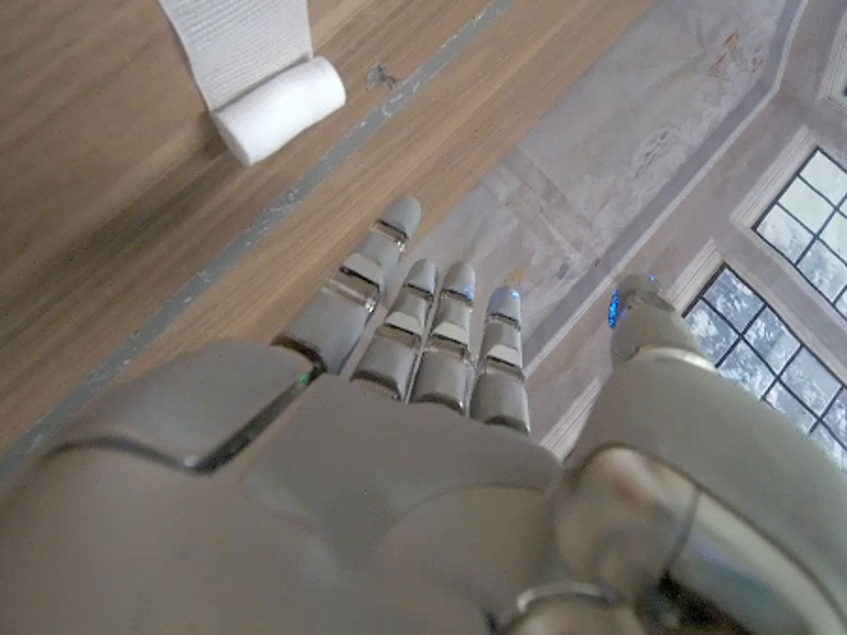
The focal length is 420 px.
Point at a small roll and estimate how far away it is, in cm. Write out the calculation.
Position in the image: (297, 98)
Opposite edges: (228, 142), (336, 75)
Size in the image = √((336 − 228)² + (142 − 75)²) = 127 px
Actual size ≈ 5.4 cm
Depth = focal length × actual size / size in the image = 420 × 5.4 / 127 = 17.9 cm
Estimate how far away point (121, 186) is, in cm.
16.4
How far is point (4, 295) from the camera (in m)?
0.16
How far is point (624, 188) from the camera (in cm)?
55.7
